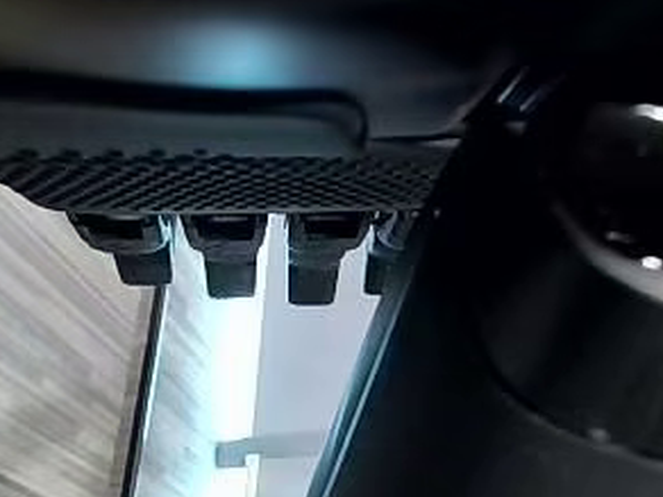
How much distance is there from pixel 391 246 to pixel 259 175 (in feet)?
0.25

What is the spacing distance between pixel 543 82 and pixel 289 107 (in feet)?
0.07

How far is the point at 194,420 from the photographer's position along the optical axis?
1.18 m

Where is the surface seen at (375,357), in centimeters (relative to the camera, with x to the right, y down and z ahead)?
(0.4, 1.1, 6.6)

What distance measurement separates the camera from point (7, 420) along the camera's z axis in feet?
2.65

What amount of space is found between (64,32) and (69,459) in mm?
961

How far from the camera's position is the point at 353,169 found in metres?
0.08

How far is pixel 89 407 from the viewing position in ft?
3.13

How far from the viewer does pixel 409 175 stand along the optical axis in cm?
7.6

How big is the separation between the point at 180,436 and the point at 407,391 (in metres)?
1.14

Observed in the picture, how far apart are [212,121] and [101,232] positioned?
0.09 metres

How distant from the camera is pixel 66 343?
937mm

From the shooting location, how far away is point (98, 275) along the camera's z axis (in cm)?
103.8

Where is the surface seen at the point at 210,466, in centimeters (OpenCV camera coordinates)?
(-22.4, 40.7, 120.5)

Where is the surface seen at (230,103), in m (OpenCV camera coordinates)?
(-0.009, -0.012, 0.061)

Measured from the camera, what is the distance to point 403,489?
6.1cm

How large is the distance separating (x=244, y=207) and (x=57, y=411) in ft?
2.99

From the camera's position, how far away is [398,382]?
6.3 cm
